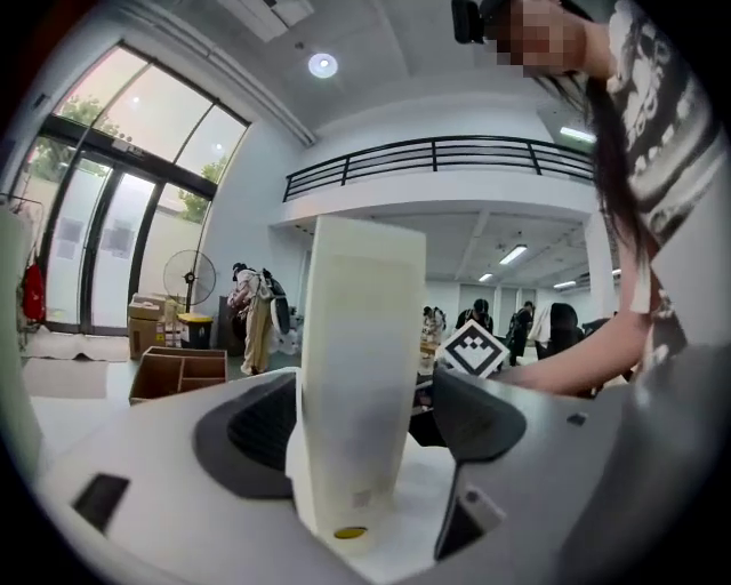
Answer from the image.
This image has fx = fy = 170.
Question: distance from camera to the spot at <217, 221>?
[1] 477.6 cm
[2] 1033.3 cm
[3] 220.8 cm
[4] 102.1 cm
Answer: 3

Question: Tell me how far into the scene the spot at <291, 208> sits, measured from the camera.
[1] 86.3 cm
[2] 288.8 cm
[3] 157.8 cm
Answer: 2

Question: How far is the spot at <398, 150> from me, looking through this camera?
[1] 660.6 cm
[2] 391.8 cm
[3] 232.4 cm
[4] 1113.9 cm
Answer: 3

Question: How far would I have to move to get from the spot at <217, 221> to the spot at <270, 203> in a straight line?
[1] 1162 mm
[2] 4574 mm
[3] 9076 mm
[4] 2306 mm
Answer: 1

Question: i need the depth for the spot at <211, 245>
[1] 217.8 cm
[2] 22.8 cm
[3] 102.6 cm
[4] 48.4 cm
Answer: 1

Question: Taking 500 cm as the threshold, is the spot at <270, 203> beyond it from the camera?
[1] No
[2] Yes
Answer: 1

